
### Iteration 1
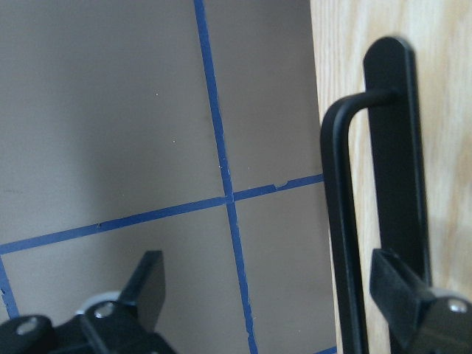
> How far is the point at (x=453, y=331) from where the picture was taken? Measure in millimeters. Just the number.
89
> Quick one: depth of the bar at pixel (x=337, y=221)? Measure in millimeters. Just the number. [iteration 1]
142
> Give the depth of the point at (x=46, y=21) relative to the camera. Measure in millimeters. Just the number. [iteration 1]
315

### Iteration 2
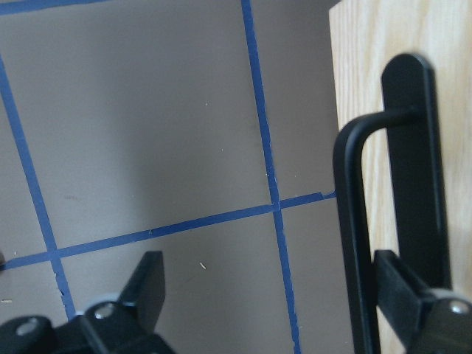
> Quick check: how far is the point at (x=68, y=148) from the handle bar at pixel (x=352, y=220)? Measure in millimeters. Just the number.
304
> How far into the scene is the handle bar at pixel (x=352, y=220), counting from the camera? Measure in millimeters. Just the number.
136
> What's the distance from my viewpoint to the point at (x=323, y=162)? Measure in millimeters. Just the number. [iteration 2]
382

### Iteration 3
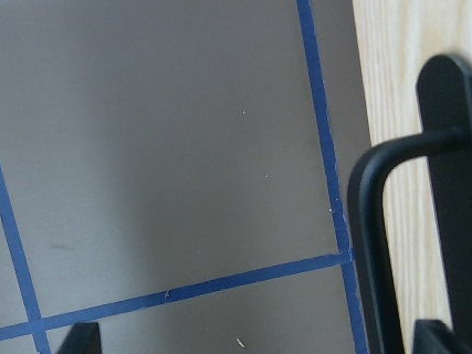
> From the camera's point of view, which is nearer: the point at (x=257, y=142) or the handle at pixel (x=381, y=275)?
handle at pixel (x=381, y=275)
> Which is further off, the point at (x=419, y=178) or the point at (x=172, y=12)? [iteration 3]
point at (x=172, y=12)
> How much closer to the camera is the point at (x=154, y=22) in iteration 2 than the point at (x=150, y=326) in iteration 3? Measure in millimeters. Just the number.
54
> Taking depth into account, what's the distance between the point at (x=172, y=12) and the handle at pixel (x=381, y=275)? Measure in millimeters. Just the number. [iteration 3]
281
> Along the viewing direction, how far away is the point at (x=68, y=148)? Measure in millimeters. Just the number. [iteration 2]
344
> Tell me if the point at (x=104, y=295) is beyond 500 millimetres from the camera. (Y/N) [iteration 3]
N
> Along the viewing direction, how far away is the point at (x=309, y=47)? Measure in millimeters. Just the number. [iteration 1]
379
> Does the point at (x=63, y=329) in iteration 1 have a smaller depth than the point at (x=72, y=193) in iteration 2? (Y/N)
Y
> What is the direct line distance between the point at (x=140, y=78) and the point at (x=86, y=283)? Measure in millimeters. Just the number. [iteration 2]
224
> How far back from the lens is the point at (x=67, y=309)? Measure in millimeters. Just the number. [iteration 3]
381
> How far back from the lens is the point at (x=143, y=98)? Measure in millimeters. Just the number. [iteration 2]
345
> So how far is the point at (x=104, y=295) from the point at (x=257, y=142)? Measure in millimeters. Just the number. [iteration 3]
162
